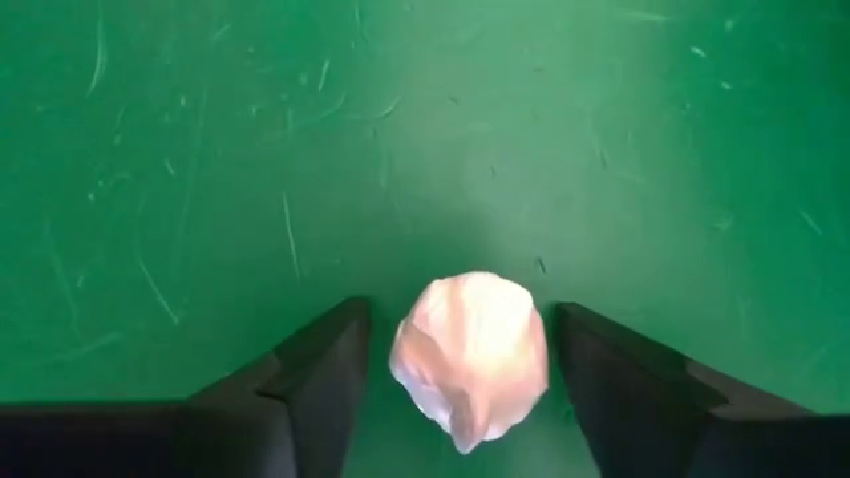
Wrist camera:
Question: distance from fingertips to the small white garlic bulb near (472, 357) in mm?
Answer: approx 28 millimetres

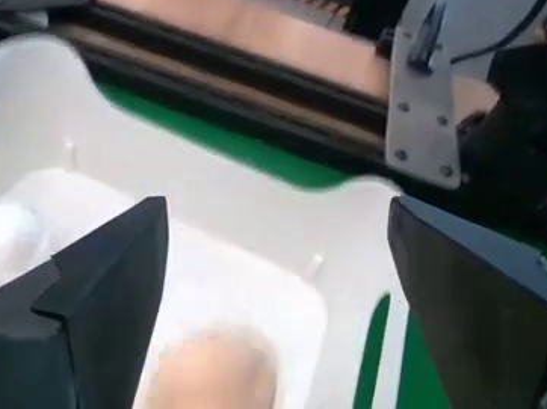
Question: distance from fingertips to the squarish white plastic bin near (35, 192) in mm?
Answer: approx 186 millimetres

